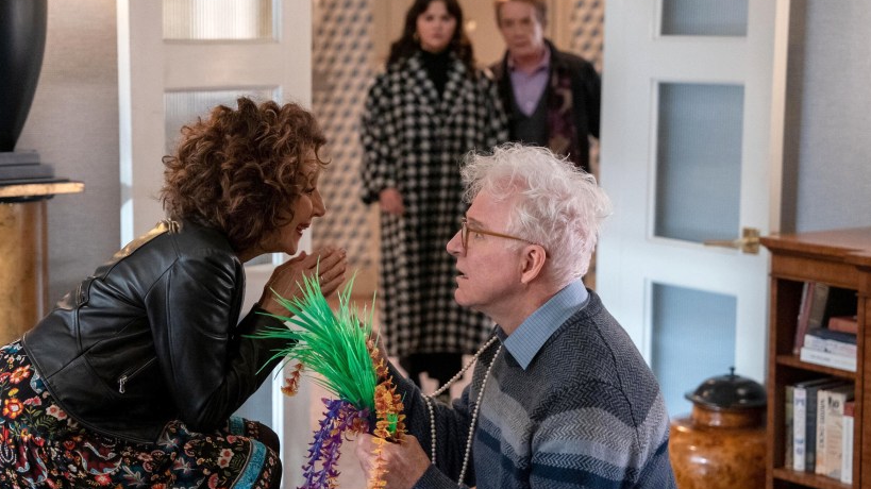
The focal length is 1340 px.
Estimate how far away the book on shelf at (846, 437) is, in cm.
335.5
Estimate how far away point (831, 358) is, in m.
3.387
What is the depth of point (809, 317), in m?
3.461
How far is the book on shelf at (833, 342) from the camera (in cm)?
338.1
